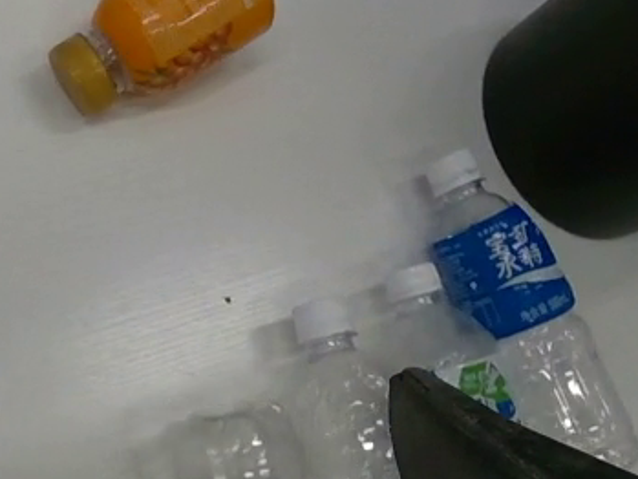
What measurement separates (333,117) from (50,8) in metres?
0.187

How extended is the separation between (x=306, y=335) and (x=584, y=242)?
26.7cm

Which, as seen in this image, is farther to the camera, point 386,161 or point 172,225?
point 386,161

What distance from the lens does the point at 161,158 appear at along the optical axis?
1.341 ft

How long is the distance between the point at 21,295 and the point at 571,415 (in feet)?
1.053

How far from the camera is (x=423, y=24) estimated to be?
547mm

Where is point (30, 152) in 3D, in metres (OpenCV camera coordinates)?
(-0.154, -0.047, 0.370)

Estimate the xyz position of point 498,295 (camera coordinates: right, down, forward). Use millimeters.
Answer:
(103, 34, 435)

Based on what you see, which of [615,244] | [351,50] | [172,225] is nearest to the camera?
[172,225]

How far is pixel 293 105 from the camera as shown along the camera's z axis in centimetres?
46.7

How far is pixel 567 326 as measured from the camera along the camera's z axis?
0.445m

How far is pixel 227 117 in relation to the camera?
439 mm

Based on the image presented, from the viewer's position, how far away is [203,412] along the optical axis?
37.2cm

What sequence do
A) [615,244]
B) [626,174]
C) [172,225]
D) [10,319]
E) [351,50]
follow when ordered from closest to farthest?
[10,319], [172,225], [626,174], [351,50], [615,244]

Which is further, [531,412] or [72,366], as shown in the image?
[531,412]

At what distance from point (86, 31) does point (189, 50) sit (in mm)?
76

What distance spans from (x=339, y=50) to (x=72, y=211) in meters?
0.222

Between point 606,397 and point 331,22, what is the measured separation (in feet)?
0.981

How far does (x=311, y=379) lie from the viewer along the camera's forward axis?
400 mm

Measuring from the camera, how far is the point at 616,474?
92 mm

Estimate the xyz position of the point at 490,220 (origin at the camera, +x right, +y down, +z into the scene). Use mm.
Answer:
(99, -10, 441)

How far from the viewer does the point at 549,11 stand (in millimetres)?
520

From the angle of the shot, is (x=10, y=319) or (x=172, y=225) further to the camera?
(x=172, y=225)
